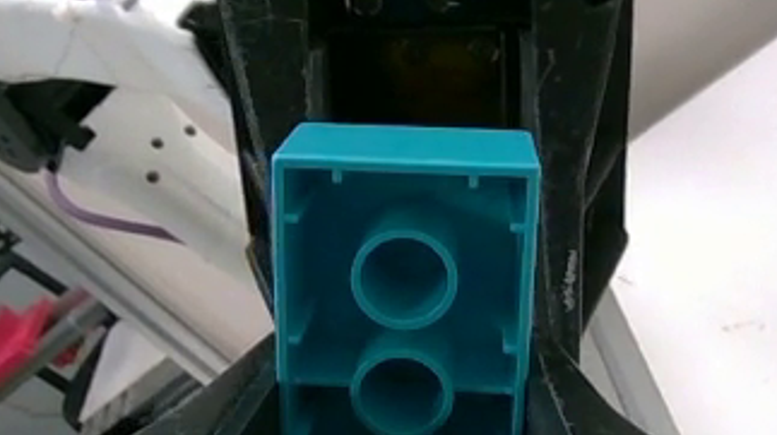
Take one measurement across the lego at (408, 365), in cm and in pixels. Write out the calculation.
True span ≈ 3.1 cm
Endpoints: (277, 360), (527, 370)
Apparent span = √((527 − 277)² + (370 − 360)²) = 250 px
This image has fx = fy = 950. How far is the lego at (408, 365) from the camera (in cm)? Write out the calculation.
Depth = focal length × true span ÷ apparent span = 950 × 3.1 ÷ 250 = 11.8 cm
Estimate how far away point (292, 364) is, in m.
0.120
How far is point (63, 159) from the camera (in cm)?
50.8
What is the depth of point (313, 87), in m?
0.179
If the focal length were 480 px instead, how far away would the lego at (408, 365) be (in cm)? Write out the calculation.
Depth = focal length × true span ÷ apparent span = 480 × 3.1 ÷ 250 = 6.0 cm
